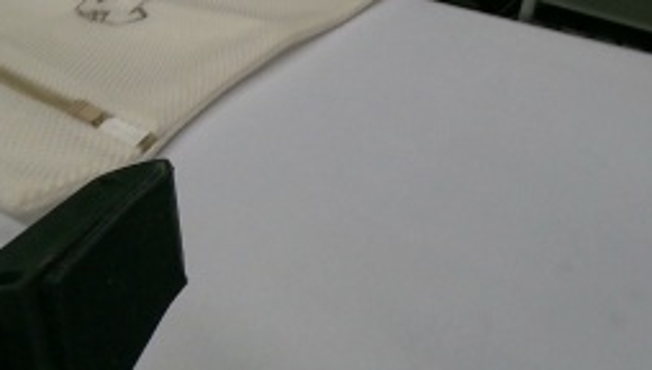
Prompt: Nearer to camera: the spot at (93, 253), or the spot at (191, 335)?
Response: the spot at (93, 253)

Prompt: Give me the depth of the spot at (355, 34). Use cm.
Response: 39.6cm

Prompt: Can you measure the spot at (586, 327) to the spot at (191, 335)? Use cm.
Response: 15.4cm

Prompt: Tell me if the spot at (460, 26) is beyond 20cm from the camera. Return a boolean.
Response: true

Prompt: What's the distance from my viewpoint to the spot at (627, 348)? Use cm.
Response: 21.0cm

